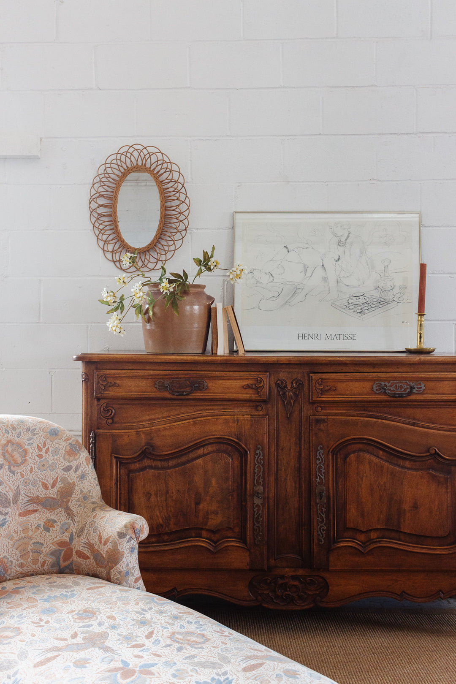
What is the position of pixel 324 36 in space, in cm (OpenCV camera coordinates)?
(41, -129, 207)

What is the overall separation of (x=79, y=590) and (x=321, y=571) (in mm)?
848

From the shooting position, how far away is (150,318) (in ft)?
5.77

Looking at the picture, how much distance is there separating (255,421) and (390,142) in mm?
1336

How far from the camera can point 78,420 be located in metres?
2.12

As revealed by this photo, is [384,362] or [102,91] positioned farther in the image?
[102,91]

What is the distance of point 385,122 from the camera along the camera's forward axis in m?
2.07

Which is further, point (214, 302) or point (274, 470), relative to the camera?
point (214, 302)

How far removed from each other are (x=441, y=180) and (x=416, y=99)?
36 centimetres

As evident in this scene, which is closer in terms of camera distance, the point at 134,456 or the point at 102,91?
the point at 134,456

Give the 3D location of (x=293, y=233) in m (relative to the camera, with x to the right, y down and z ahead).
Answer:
(0.28, -0.46, 2.07)

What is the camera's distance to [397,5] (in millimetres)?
2062

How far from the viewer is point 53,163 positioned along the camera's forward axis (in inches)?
83.3

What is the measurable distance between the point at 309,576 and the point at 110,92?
6.75 ft

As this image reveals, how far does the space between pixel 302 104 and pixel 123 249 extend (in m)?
0.98

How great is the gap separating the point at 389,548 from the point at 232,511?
0.53 meters

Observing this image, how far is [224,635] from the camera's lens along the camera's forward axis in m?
0.93

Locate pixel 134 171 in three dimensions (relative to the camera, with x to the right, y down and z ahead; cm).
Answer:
(-40, -73, 209)

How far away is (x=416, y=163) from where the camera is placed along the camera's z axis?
2.07 meters

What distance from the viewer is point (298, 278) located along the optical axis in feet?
6.79

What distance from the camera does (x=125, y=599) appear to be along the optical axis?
3.43 ft
